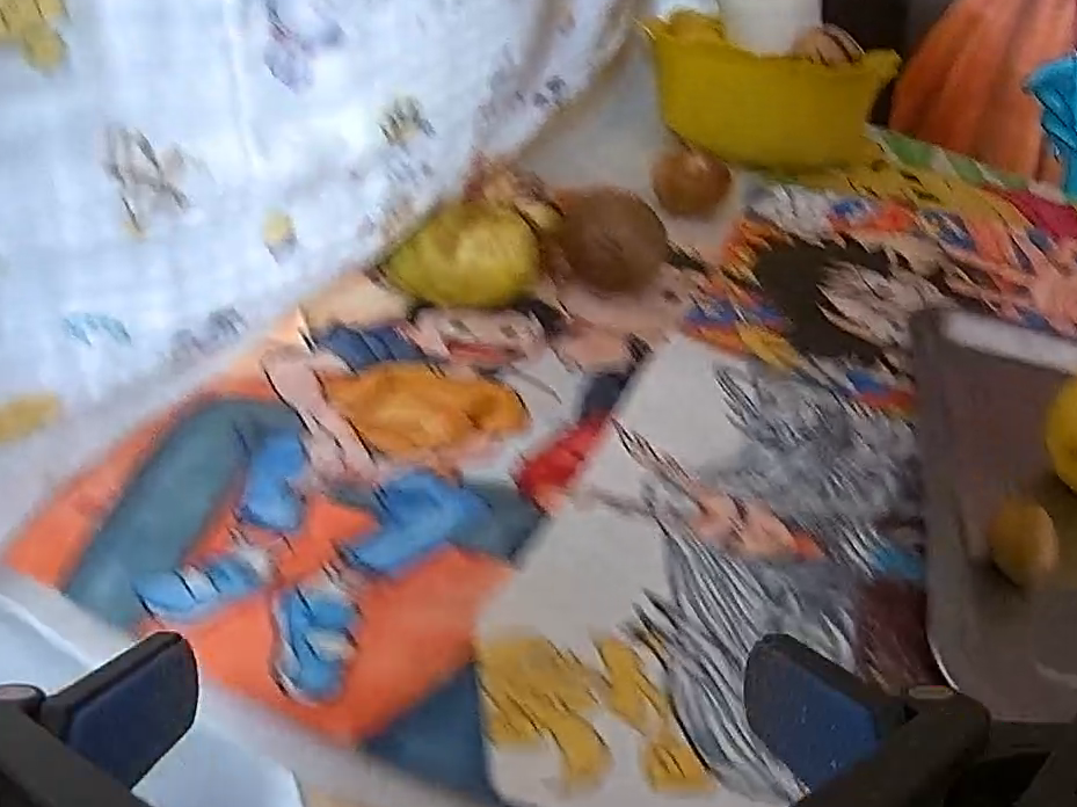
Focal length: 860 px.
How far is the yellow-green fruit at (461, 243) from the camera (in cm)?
41.3
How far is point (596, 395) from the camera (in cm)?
35.7
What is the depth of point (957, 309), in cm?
42.0
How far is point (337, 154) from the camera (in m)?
0.307
